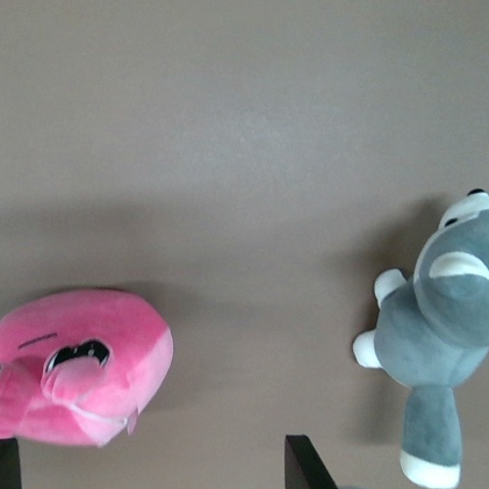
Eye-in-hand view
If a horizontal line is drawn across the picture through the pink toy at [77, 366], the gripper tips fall below it.
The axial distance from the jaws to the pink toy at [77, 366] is 147 mm.
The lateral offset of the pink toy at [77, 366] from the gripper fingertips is 61 mm to the left.
